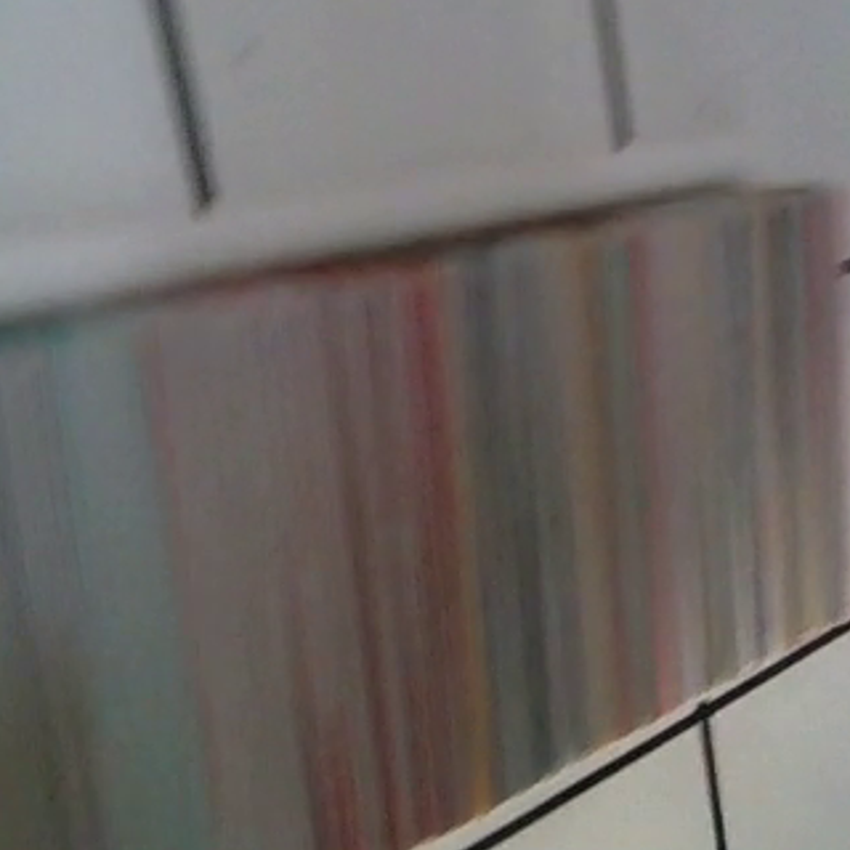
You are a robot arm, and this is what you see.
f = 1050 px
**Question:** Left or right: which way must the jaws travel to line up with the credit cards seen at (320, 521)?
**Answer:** left

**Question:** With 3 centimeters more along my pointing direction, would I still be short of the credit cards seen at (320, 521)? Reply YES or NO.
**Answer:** YES

